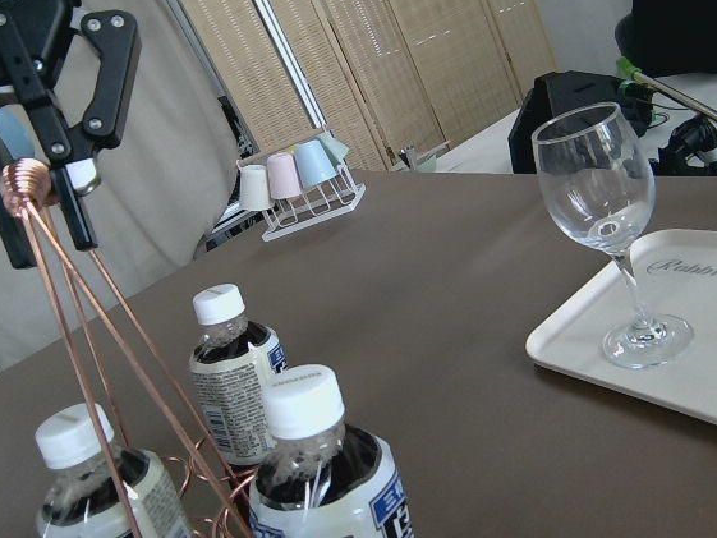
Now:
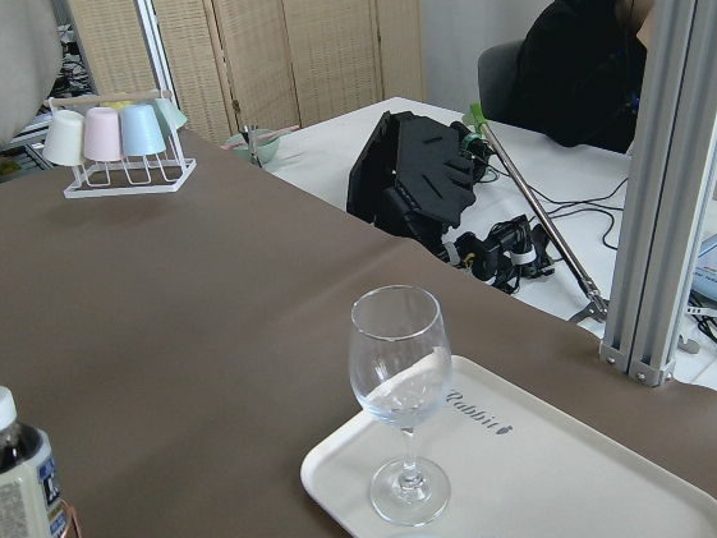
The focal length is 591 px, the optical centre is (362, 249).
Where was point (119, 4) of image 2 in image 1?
[274, 92]
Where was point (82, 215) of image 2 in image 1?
[280, 247]
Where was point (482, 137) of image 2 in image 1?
[638, 82]
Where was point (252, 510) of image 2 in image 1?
[487, 392]
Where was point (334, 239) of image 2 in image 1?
[508, 194]
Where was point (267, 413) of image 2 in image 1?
[481, 324]
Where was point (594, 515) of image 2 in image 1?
out of view
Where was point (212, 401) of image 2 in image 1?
[427, 330]
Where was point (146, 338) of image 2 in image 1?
[355, 305]
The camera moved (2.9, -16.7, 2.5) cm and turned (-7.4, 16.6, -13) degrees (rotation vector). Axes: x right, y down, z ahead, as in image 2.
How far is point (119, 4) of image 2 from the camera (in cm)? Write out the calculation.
Match in image 1: (274, 92)
Lens distortion: small
Without the rotation = (274, 92) rotated by (7.4, -16.6, 13) degrees = (132, -50)
Shift in y = -50 - 4 = -54 px
Pixels from centre = -50 - 249 = -299 px
Depth = (focal length * move down - pixels from centre * move ahead) / shift = (591 * (-16.7) - (-299) * 2.5) / (-54) = (-9869.7 - (-747.5)) / (-54) = -9122.2 / (-54) = 168.9 cm
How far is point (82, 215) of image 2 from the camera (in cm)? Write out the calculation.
Match in image 1: (280, 247)
Lens distortion: small
Without the rotation = (280, 247) rotated by (7.4, -16.6, 13) degrees = (104, 126)
Shift in y = 126 - 215 = -89 px
Pixels from centre = 126 - 249 = -123 px
Depth = (focal length * move down - pixels from centre * move ahead) / shift = (591 * (-16.7) - (-123) * 2.5) / (-89) = (-9869.7 - (-307.5)) / (-89) = -9562.2 / (-89) = 107.4 cm
